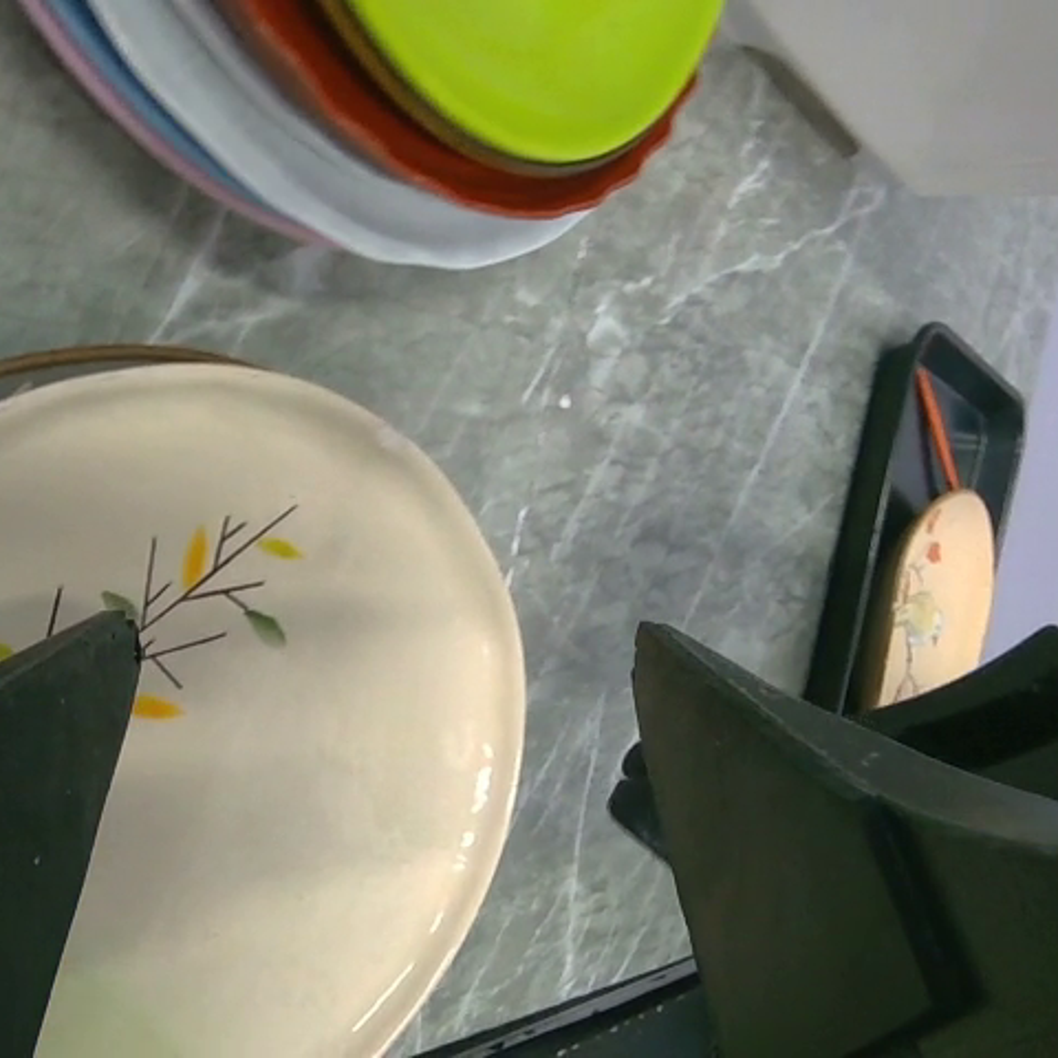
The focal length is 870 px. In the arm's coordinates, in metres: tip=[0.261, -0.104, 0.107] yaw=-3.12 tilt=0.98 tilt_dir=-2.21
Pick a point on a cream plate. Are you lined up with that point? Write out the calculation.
Cream plate: at (305, 821)
Where the gripper would land if it went straight down: (190, 572)
Offset right in the picture: about 0.033 m
Offset up in the picture: about -0.075 m
Picture right, in the arm's axes = (cos(yaw), sin(yaw)) = (cos(-3.12), sin(-3.12)) = (-1.000, -0.022)
Picture up, in the arm's axes = (-sin(yaw), cos(yaw)) = (0.022, -1.000)
Move = offset right * picture right + offset up * picture up = 0.033 * (-1.000, -0.022) + (-0.075) * (0.022, -1.000) = (-0.035, 0.074) m
Goal = tip + move = (0.261, -0.104) + (-0.035, 0.074) = (0.226, -0.030) m
Length of the move = sqrt((-0.035)^2 + 0.074^2) = 0.082 m
Lined up (within 0.02 m)? 0.082 >= 0.02, so no
